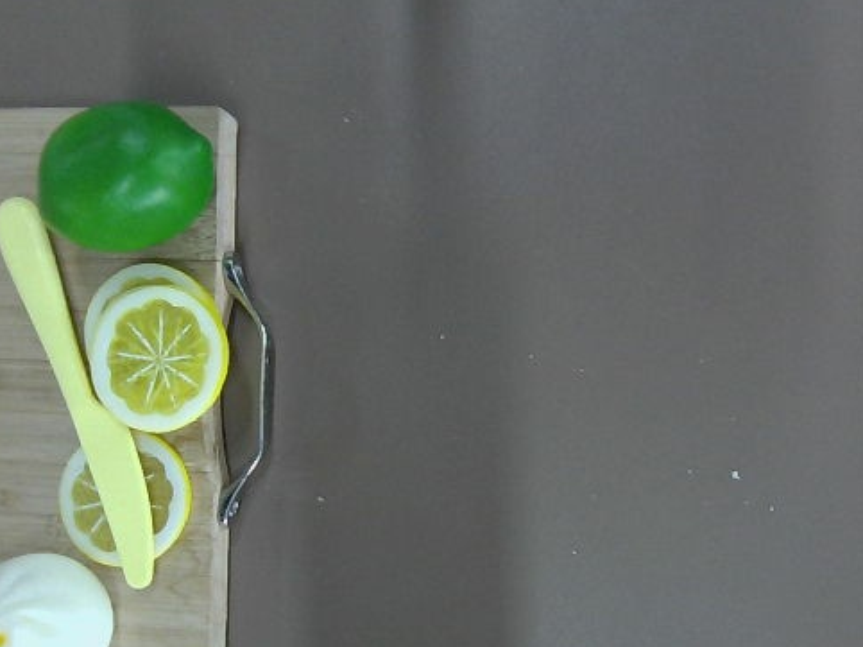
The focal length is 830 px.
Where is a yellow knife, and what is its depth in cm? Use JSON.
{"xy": [20, 230], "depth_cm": 35.0}
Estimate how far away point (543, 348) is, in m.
0.351
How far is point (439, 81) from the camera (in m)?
0.352
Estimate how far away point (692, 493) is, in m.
0.345
